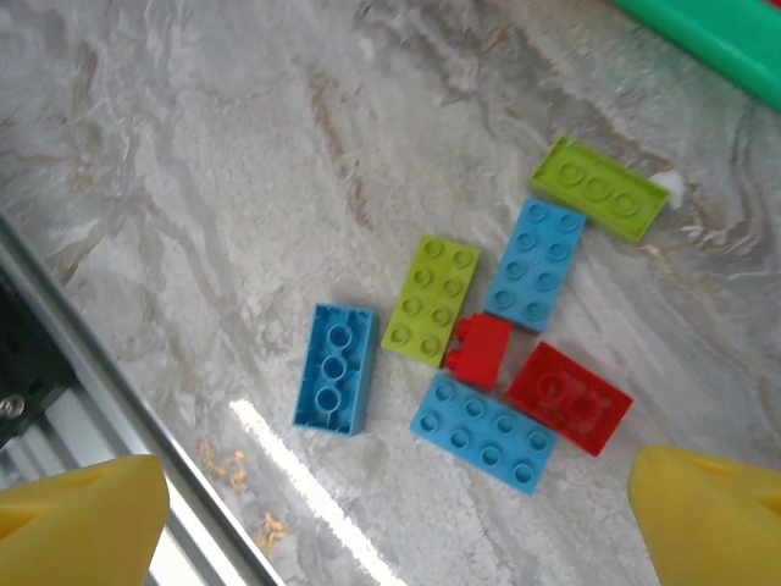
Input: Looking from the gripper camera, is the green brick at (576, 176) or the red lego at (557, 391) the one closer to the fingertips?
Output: the red lego
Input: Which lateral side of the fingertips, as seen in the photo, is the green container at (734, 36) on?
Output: right
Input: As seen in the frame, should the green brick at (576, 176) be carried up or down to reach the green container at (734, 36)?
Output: up
